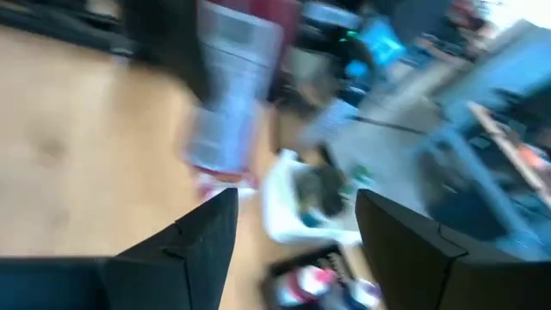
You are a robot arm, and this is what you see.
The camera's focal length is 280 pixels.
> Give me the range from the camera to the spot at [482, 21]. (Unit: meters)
The depth is 3.307 metres.
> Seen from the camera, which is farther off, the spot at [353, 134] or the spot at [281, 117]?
I think the spot at [353, 134].
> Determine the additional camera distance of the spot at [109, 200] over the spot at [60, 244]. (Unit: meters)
Roughly 0.052 metres.
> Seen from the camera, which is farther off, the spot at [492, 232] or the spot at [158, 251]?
I'd go with the spot at [492, 232].
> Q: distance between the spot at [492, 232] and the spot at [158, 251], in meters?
Somewhere around 3.027 metres.
